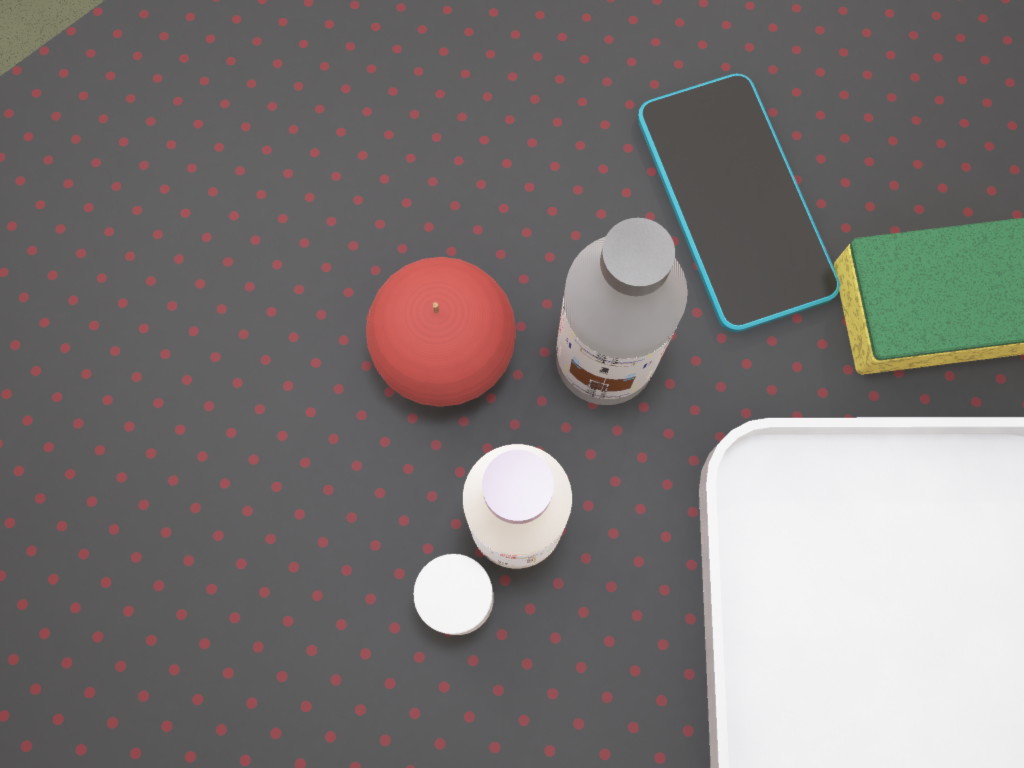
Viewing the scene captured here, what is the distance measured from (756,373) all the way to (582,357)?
0.13 meters

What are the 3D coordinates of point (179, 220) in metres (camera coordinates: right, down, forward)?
(-0.192, -0.094, 0.623)

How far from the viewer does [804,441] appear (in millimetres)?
589

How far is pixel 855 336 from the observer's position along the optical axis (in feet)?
1.95

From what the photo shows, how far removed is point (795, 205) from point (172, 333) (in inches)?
14.17

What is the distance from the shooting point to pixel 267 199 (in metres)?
0.63

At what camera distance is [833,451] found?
0.59 m

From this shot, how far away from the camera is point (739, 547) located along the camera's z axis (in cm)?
57.5

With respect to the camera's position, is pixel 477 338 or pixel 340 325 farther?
pixel 340 325

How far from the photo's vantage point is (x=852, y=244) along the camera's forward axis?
58.1cm

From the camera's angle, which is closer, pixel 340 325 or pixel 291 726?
pixel 291 726

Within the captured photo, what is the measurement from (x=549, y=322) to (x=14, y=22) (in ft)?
3.53

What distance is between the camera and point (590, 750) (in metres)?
0.55

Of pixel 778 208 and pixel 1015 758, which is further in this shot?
pixel 778 208

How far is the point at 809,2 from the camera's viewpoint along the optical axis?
2.155ft

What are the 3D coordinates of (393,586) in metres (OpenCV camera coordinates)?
(-0.063, 0.107, 0.573)

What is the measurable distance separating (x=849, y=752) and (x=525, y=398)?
0.25 meters
